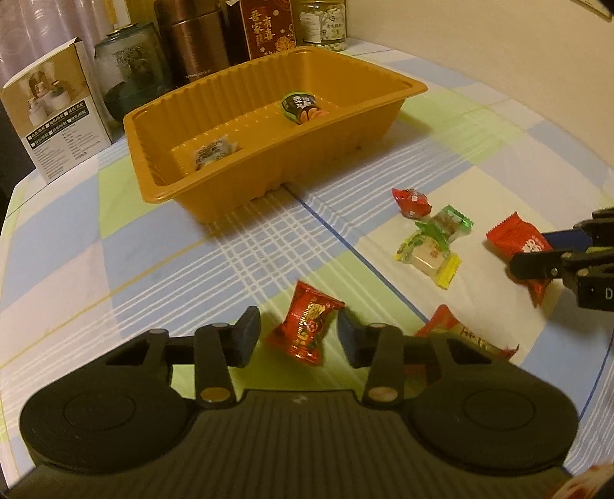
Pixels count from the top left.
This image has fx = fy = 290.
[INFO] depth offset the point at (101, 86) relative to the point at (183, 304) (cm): 13.1
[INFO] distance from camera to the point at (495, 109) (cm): 33.5
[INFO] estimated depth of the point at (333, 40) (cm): 48.7
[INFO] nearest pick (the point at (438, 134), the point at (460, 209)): point at (460, 209)
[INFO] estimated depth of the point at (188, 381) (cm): 14.9
